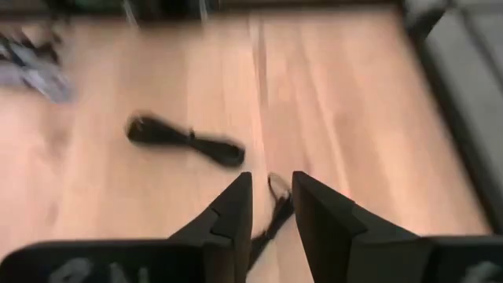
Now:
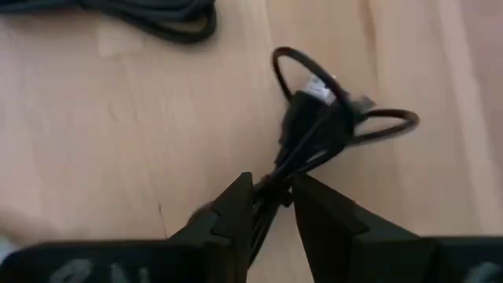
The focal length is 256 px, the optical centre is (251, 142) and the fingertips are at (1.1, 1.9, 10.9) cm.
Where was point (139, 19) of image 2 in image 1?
[207, 153]
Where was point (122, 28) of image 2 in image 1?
[199, 158]
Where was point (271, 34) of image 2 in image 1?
[267, 167]
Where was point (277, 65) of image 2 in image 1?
[269, 181]
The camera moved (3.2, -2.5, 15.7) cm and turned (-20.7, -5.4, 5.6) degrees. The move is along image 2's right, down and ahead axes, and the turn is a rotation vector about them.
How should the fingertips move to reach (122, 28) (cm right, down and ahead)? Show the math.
Same point in image 1: (199, 158)
Lens distortion: small
Without the rotation = (199, 158) rotated by (20.7, 5.4, -5.6) degrees = (220, 68)
Parallax in x = 220 − 122 = 98 px
Pixels from centre = 220 − 251 = -31 px
Depth = (focal length × move right − pixels from centre × move ahead) / parallax = (256 × 3.2 − (-31) × 15.7) / 98 = (819.2 − (-486.7)) / 98 = 1305.9 / 98 = 13.3 cm
Right of the camera = (x − centre x) × depth / focal length = (122 − 251) × 13.3 / 256 = -6.7 cm
Down from the camera = (y − centre y) × depth / focal length = (28 − 142) × 13.3 / 256 = -5.9 cm
Offset = (right, down, depth) − fingertips = (-6.7, -5.9, 13.3) − (1.1, 1.9, 10.9) = (-7.8, -7.8, 2.4) cm
Between the fingers? no
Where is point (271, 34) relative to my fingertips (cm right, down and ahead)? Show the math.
Same point in image 1: (267, 167)
Lens distortion: small
Without the rotation = (267, 167) rotated by (20.7, 5.4, -5.6) degrees = (290, 70)
Parallax in y = 70 − 34 = 36 px
Pixels from centre = 70 − 142 = -72 px
Depth = (focal length × move down − pixels from centre × move ahead) / parallax = (256 × (-2.5) − (-72) × 15.7) / 36 = (-640 − (-1130.4)) / 36 = 490.4 / 36 = 13.6 cm
Right of the camera = (x − centre x) × depth / focal length = (271 − 251) × 13.6 / 256 = 1.1 cm
Down from the camera = (y − centre y) × depth / focal length = (34 − 142) × 13.6 / 256 = -5.7 cm
Offset = (right, down, depth) − fingertips = (1.1, -5.7, 13.6) − (1.1, 1.9, 10.9) = (0.0, -7.6, 2.7) cm
Between the fingers? no
